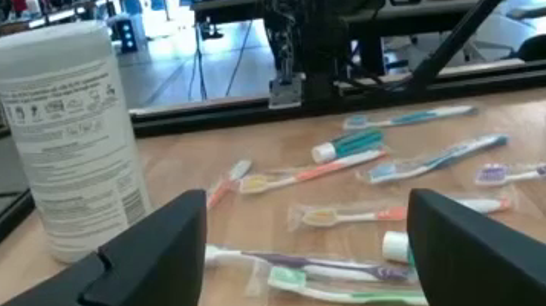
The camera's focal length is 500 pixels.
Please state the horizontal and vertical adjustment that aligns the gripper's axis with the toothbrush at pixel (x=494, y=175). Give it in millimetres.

Right 222 millimeters and down 164 millimeters.

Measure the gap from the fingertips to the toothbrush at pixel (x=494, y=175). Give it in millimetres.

443 millimeters.

